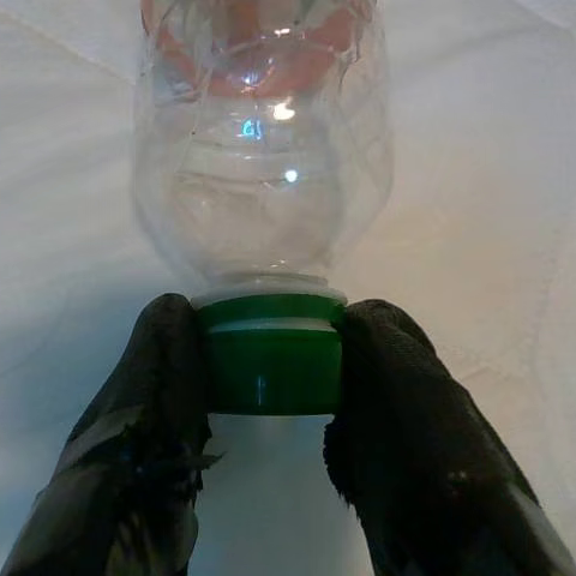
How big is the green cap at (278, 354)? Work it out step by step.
Physical size ≈ 2.3 cm
Edges: (205, 354), (341, 354)
Size in pixels = 341 - 205 = 136 px
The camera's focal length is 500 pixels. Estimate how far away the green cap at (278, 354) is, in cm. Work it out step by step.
Depth = focal length × physical size / size in pixels = 500 × 2.3 / 136 = 8.5 cm
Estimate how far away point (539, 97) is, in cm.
15.0
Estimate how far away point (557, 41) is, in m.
0.16
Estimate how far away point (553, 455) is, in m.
0.12
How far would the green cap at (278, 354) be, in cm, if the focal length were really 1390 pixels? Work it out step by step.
Depth = focal length × physical size / size in pixels = 1390 × 2.3 / 136 = 23.5 cm
